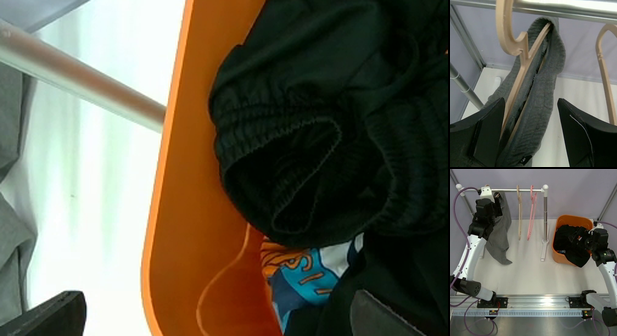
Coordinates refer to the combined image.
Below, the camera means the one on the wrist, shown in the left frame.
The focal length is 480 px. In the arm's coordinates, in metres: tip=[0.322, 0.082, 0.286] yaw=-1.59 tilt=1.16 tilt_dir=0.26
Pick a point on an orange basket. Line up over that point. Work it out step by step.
Orange basket: pixel (180, 184)
Spot straight below the gripper: (407, 322)
Offset right in the image ≈ -0.107 m
Offset up in the image ≈ 0.091 m
Image right, in the arm's axes = (cos(yaw), sin(yaw)) = (cos(-1.59), sin(-1.59)) = (-0.019, -1.000)
Image up, in the arm's axes = (-sin(yaw), cos(yaw)) = (1.000, -0.019)
Move = offset right × image right + offset up × image up = -0.107 × (-0.019, -1.000) + 0.091 × (1.000, -0.019) = (0.093, 0.105) m
Goal = tip + move = (0.322, 0.082) + (0.093, 0.105) = (0.415, 0.187) m
Length of the move = √(0.093² + 0.105²) = 0.140 m
Already lined up (within 0.02 m)? 0.140 ≥ 0.02, so no
